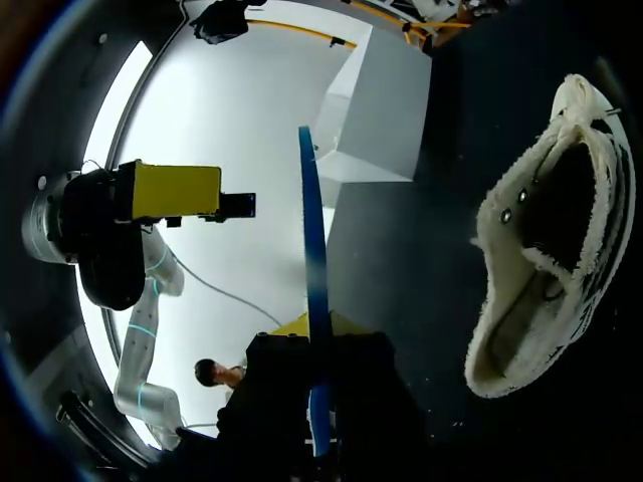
[request] Of the two, the surface at (365, 256) and the surface at (332, 307), which one is farther back?
[reply] The surface at (332, 307).
[request] I'd like the distance from the camera to the surface at (456, 245).
[reply] 8.5 inches.
[request] What depth does the camera see the surface at (457, 360) at?
[reply] 6.5 inches.
[request] Depth estimate for the surface at (482, 274), please.
[reply] 6.7 inches.
